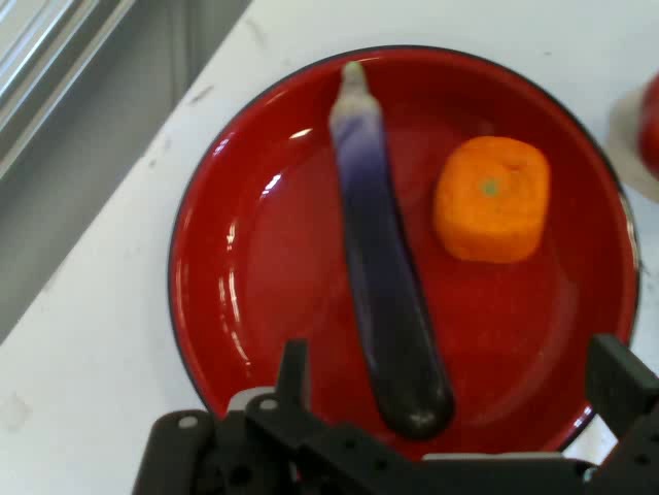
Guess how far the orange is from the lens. 309 mm.
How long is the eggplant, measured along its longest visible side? 177 mm.
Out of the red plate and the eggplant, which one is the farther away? The red plate.
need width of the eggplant 32 mm.
